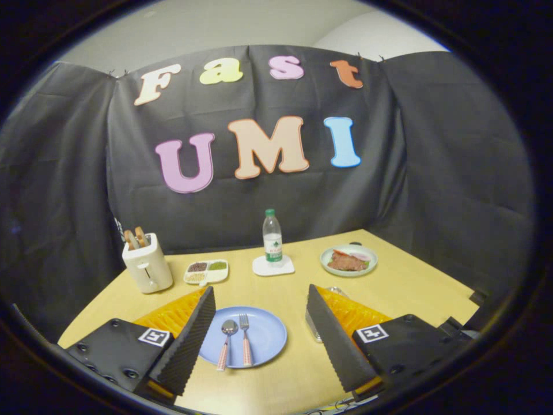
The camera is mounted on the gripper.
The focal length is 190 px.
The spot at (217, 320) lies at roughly 14 in from the camera.
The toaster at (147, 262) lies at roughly 17 in from the camera.
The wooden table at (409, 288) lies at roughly 15 in from the camera.
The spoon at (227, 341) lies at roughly 11 in from the camera.
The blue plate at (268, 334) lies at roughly 12 in from the camera.
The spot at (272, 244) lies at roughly 24 in from the camera.
